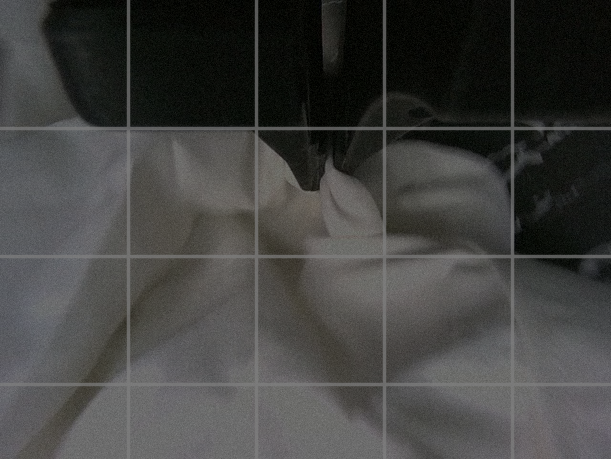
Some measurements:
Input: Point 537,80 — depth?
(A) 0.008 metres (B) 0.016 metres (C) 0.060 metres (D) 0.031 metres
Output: (D) 0.031 metres
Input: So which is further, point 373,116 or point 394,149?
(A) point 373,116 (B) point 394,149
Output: (B) point 394,149
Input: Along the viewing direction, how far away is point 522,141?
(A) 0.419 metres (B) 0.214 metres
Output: (B) 0.214 metres
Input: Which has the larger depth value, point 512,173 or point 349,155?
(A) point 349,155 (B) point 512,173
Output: (B) point 512,173
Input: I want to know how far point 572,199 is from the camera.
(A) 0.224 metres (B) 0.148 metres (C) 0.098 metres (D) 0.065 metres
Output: (A) 0.224 metres
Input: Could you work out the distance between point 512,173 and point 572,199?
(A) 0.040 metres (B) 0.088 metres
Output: (A) 0.040 metres
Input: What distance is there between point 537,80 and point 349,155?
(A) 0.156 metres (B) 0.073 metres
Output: (B) 0.073 metres
